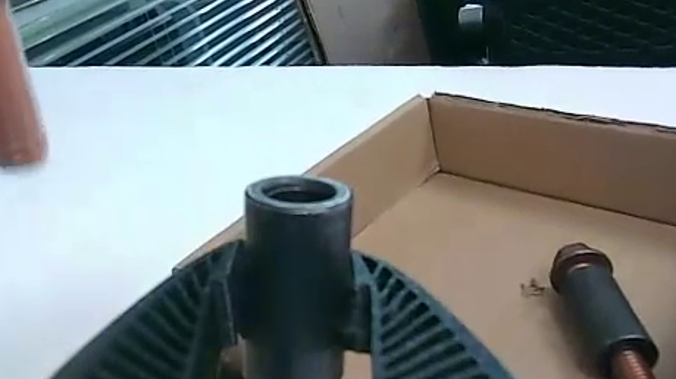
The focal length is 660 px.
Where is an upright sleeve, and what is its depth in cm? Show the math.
Pixel: (297, 226)
Opposite edges: (235, 287), (354, 287)
Apparent size = 354 - 235 = 119 px
Actual size ~ 2.1 cm
Depth = focal length * actual size / apparent size = 660 * 2.1 / 119 = 11.6 cm
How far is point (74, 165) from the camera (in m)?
0.422
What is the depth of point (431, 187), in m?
0.316
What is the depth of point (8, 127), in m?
0.101
